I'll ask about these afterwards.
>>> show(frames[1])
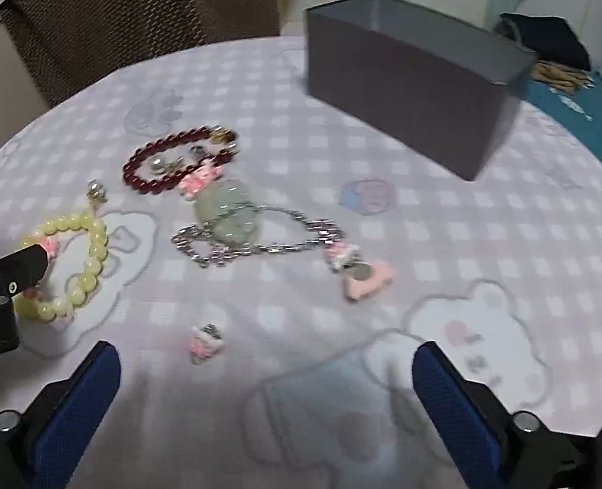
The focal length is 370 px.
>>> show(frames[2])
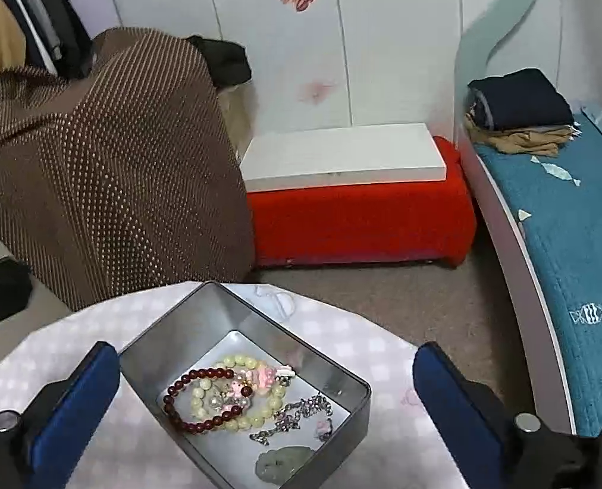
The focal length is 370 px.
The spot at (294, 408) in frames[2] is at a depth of 24.5 cm.
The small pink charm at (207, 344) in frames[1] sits 15.1 cm from the camera.
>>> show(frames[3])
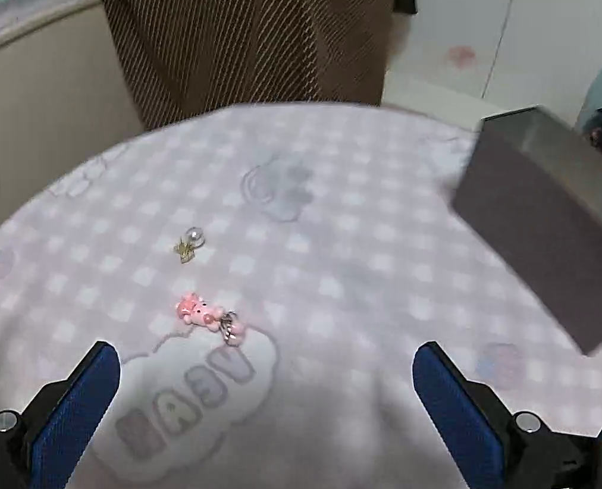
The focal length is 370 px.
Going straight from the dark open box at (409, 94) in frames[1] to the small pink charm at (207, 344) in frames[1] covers 20.9 cm.
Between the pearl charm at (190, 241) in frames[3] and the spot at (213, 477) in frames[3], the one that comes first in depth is the spot at (213, 477) in frames[3].
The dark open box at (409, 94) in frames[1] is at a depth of 23.8 cm.
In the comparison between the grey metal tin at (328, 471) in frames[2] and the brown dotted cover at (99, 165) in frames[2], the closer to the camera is the grey metal tin.
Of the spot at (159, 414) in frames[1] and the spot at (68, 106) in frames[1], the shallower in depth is the spot at (159, 414) in frames[1].
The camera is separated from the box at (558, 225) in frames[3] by 16.5 cm.
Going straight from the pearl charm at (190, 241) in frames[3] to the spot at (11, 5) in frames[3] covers 76.1 cm.
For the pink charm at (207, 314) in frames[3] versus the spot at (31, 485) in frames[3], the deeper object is the pink charm at (207, 314) in frames[3].
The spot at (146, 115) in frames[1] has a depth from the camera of 26.0 cm.
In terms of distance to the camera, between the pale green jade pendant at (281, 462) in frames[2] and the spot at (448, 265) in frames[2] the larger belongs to the spot at (448, 265) in frames[2].
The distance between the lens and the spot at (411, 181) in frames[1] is 24.6 cm.
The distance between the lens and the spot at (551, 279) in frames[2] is 61.5 cm.
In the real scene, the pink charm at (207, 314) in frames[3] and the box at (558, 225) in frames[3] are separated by 19.3 cm, point to point.
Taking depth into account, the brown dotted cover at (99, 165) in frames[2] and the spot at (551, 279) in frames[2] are 87.5 cm apart.
